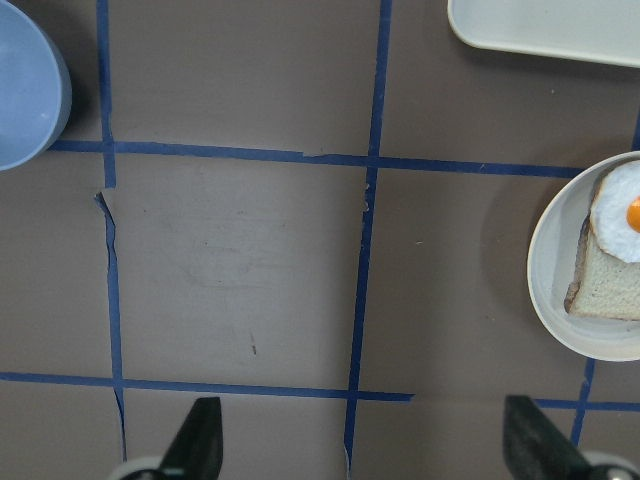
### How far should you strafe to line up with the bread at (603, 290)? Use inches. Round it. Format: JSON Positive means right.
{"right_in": 10}

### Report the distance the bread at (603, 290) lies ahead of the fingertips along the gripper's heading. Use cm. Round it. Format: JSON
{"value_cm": 27}

